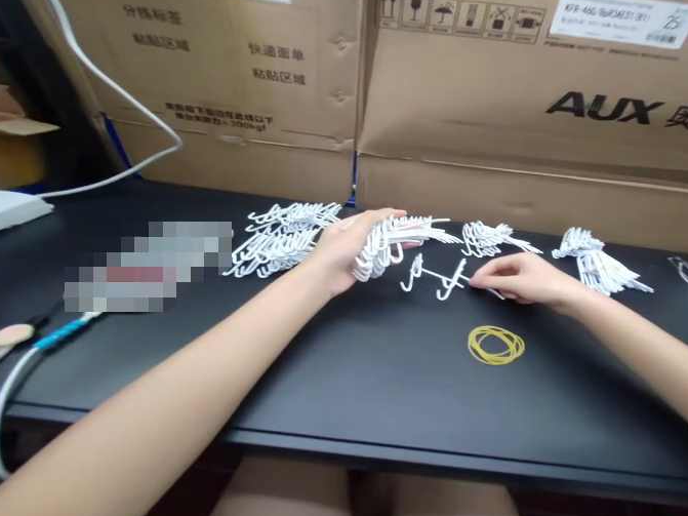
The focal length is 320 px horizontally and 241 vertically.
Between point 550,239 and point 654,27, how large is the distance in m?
0.362

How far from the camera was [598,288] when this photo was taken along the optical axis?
1.137 feet

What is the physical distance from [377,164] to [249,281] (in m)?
0.273

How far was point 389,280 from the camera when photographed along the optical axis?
375 mm

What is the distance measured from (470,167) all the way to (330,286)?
1.012 ft

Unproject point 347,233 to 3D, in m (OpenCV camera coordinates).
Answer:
(0.005, -0.030, 0.300)

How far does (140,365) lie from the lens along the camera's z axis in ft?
0.881

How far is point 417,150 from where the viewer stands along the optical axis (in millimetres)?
425

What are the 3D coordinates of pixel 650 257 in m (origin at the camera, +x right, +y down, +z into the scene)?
(0.491, 0.005, 0.427)

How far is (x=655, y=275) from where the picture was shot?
414mm

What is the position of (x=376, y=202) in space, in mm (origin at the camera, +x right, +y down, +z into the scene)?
(55, -124, 532)

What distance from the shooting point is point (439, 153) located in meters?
0.419

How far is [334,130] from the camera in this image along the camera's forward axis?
1.450ft

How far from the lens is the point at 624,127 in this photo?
0.312m

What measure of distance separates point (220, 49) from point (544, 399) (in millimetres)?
607

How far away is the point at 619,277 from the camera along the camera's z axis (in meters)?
0.330

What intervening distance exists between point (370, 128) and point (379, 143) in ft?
0.097
